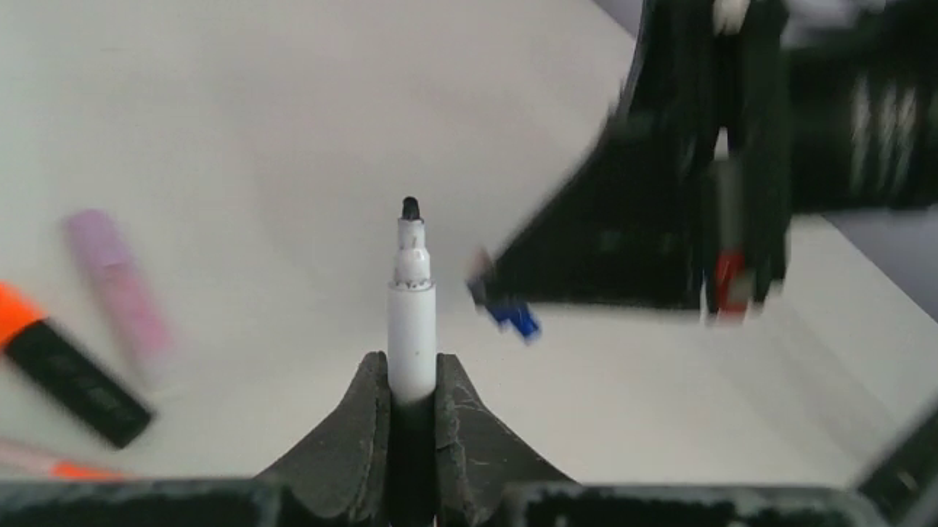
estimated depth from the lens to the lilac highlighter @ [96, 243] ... 340 millimetres.
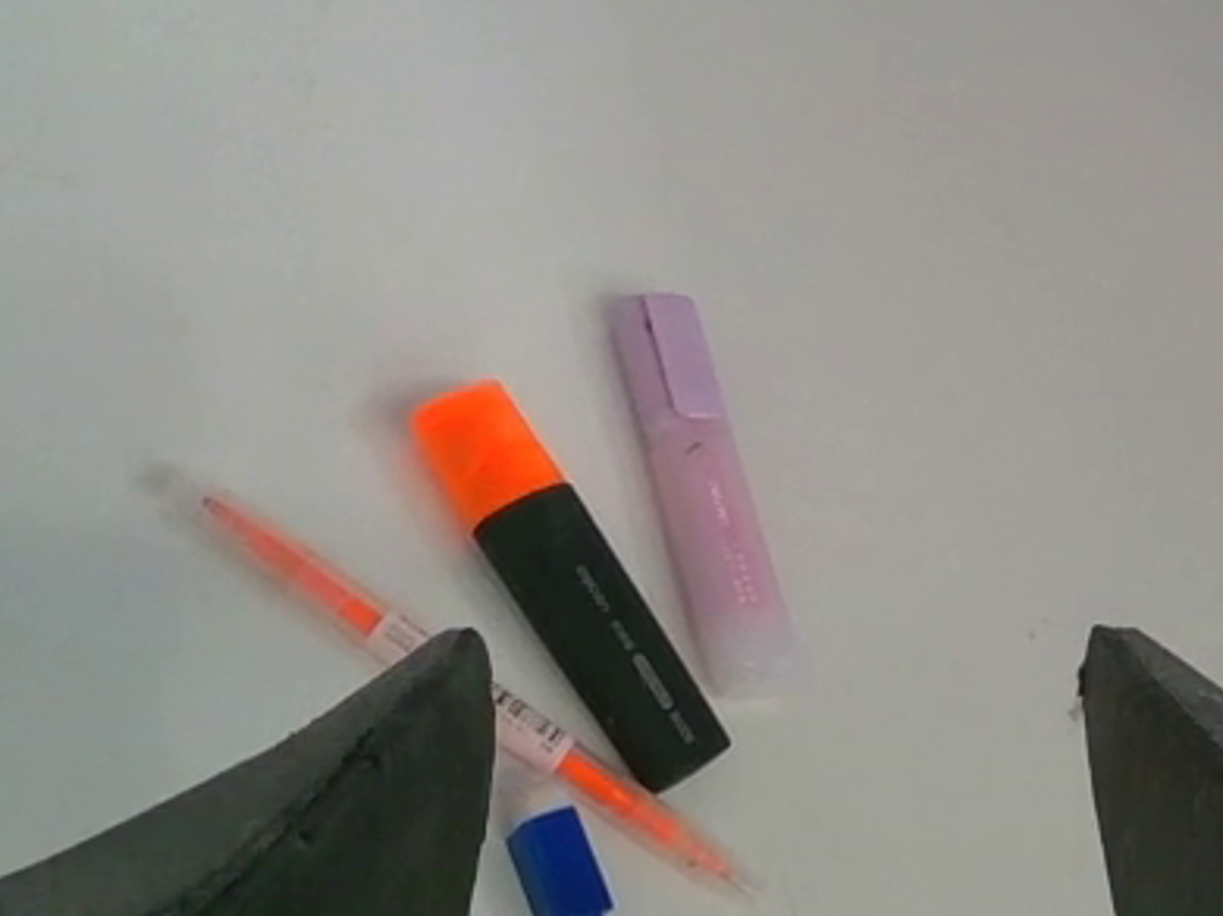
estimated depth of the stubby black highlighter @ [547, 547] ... 310 millimetres.
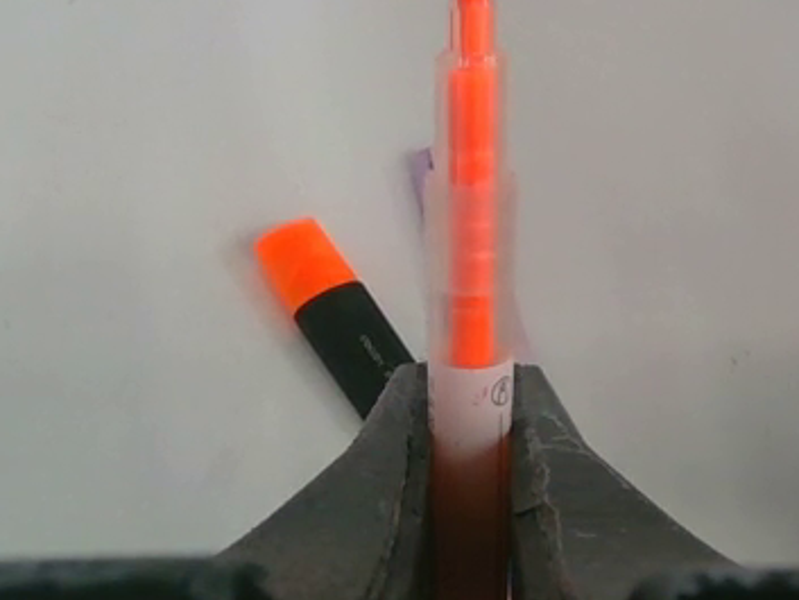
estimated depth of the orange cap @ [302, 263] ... 333 millimetres.
